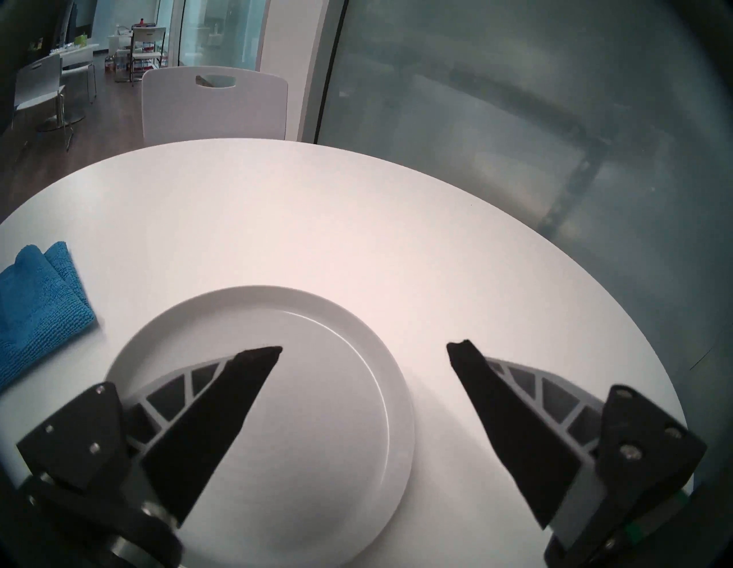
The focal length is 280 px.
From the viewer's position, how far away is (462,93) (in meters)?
0.67

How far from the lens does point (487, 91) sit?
0.63m

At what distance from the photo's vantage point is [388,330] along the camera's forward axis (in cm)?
24.4

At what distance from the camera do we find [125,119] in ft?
7.30

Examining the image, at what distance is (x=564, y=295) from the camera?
38.3 cm

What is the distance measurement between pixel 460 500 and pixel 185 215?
355 mm

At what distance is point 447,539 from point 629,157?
0.70 meters

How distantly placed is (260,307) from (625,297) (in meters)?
0.73

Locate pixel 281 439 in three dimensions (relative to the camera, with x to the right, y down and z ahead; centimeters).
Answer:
(-4.8, 9.7, 15.6)

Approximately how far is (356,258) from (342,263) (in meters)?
0.02

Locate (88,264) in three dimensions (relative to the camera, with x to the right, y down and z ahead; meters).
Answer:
(-0.239, -0.011, 0.203)

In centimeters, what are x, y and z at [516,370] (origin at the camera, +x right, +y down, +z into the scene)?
(4.9, 3.0, 8.4)

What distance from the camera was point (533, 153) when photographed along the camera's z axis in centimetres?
60.2

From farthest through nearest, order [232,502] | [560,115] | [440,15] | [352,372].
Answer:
[440,15] → [560,115] → [352,372] → [232,502]

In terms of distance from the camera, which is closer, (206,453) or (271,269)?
(206,453)

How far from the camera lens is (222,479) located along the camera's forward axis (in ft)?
0.43

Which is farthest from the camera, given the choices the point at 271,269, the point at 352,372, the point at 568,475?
the point at 271,269

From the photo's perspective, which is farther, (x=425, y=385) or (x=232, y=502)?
(x=425, y=385)

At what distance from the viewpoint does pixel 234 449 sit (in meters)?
0.14

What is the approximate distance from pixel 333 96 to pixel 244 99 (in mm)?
341

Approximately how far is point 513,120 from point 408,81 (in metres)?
0.34

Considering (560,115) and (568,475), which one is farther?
(560,115)

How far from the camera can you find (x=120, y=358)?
0.473 ft
